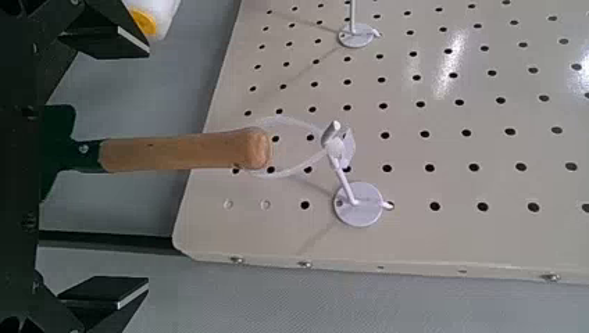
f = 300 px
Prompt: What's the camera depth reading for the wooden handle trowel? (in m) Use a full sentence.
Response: The distance between the camera and the wooden handle trowel comes out to 0.134 m.

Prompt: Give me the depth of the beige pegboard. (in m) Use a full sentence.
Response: From the lens, the beige pegboard is about 0.224 m away.

